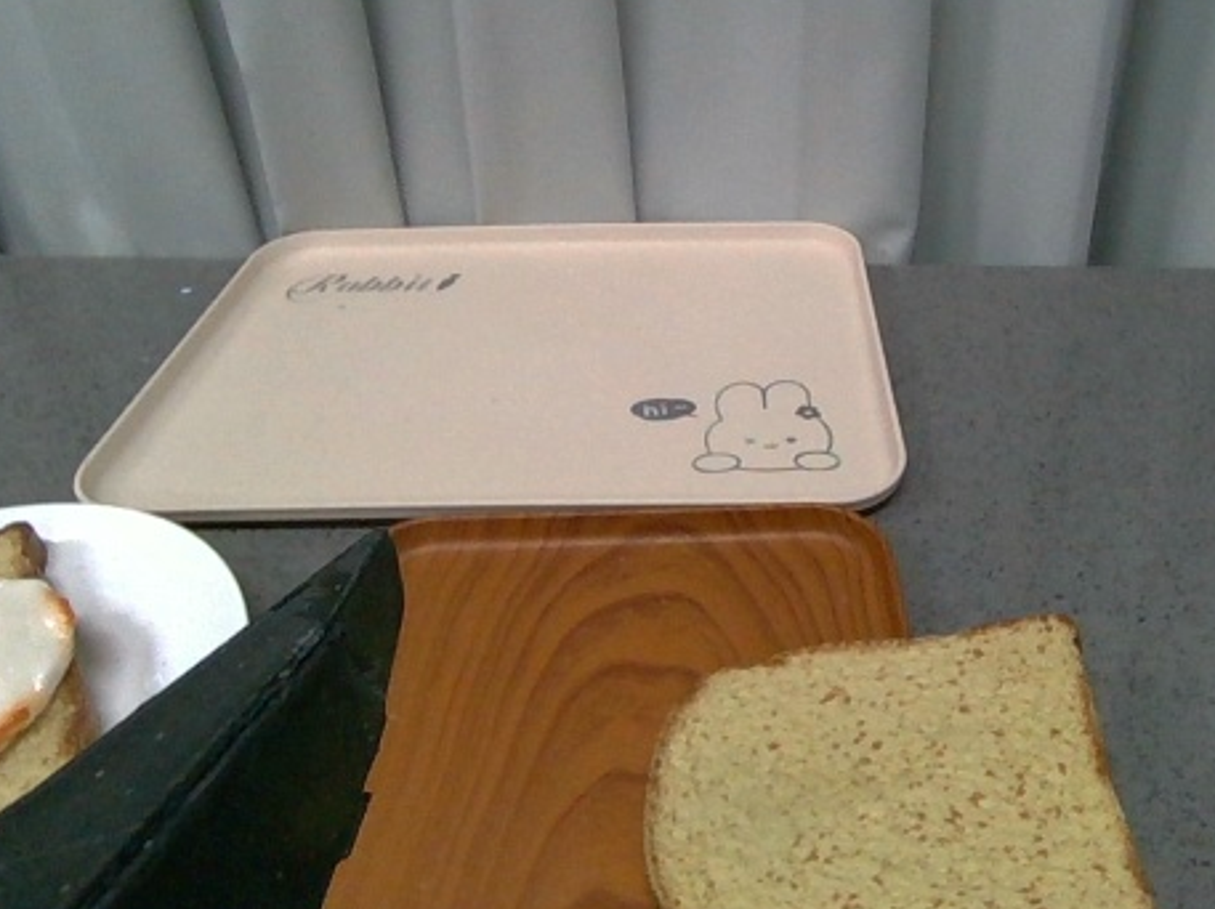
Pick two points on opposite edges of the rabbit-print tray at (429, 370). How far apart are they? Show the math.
Actual size ≈ 37.5 cm
Edges: (150, 380), (883, 361)
Apparent size = √((883 - 150)² + (380 - 361)²) = 733 px
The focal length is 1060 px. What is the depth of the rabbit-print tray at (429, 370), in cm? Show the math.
Distance from the camera = focal length · actual size / apparent size = 1060 · 37.5 / 733 = 54.2 cm
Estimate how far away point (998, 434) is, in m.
0.509
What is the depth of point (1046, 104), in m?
0.614
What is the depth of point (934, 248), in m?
0.684
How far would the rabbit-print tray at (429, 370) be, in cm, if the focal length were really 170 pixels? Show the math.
Distance from the camera = focal length · actual size / apparent size = 170 · 37.5 / 733 = 8.7 cm
